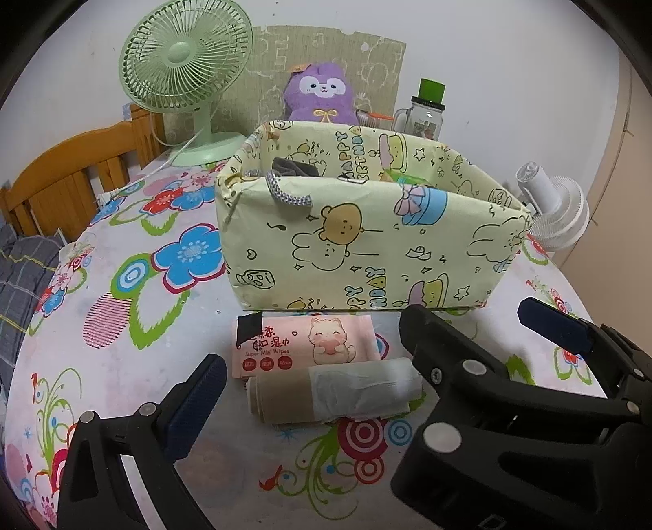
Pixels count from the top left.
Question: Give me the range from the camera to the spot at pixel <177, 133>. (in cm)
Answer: From the viewpoint of this photo, the spot at pixel <177, 133> is 44.3 centimetres away.

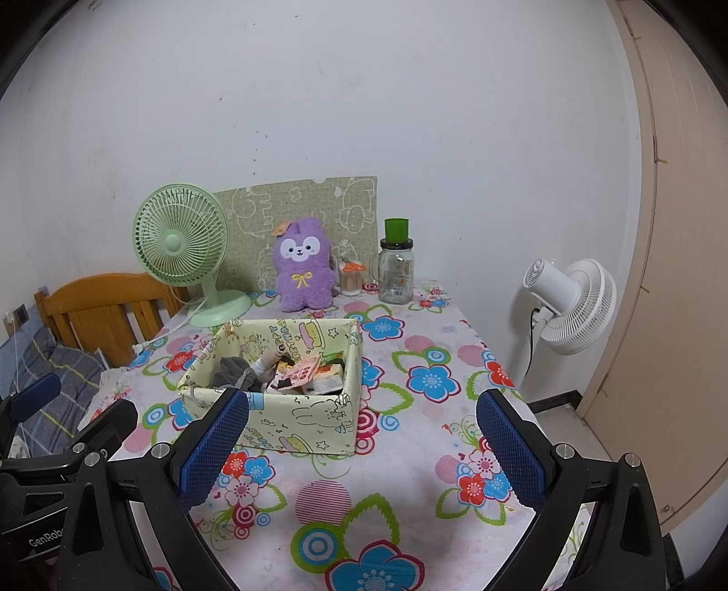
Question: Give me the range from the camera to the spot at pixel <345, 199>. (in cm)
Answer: From the viewpoint of this photo, the spot at pixel <345, 199> is 64.9 centimetres away.

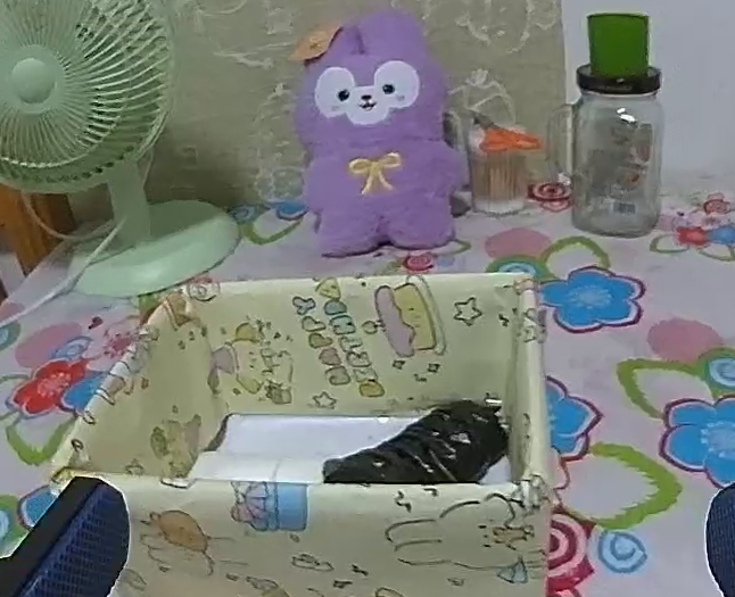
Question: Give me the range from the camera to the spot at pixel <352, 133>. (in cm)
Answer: From the viewpoint of this photo, the spot at pixel <352, 133> is 58.0 centimetres away.

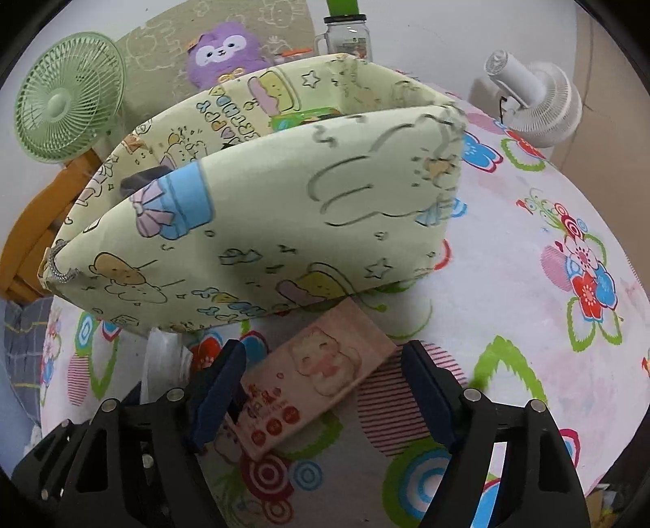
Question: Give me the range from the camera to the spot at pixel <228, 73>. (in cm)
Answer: From the viewpoint of this photo, the spot at pixel <228, 73> is 27.4 centimetres away.

